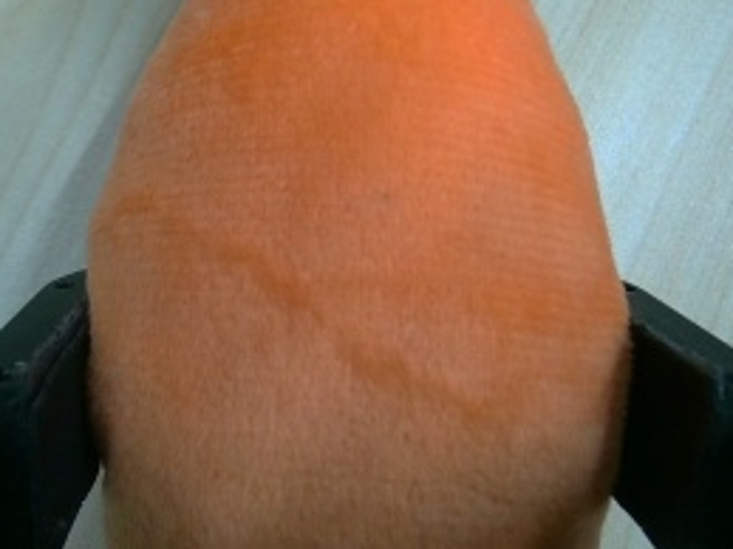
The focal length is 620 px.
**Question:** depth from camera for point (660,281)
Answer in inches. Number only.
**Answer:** 5.5

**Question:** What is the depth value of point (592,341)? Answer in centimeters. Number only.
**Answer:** 7.5

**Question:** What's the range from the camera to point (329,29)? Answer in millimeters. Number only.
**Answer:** 70

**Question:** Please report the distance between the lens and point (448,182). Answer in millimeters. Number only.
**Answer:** 68

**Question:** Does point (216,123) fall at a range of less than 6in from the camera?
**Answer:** yes

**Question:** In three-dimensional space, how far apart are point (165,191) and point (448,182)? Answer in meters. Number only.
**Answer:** 0.032

